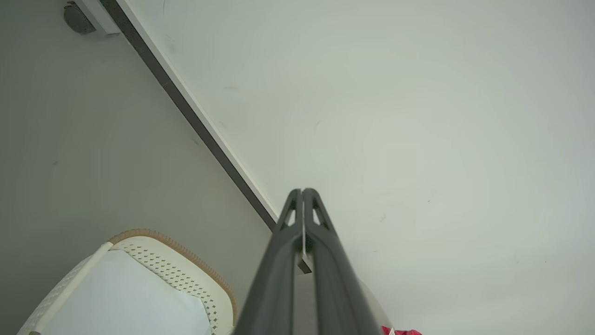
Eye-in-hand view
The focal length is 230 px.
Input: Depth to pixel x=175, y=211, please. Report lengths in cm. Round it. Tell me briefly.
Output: Pixel x=175, y=211 sits about 59 cm away.
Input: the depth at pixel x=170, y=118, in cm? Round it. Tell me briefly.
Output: Somewhere near 67 cm.
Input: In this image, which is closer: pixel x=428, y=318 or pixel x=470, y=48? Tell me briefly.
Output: It looks like pixel x=470, y=48 is nearer.
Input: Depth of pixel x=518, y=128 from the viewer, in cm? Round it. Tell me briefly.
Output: 60 cm, roughly.
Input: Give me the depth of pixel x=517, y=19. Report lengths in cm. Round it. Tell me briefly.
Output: 48 cm, roughly.
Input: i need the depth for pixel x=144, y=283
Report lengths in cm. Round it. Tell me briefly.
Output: Roughly 41 cm from the viewpoint.
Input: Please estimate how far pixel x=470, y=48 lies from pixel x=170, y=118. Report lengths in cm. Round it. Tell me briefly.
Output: approx 82 cm
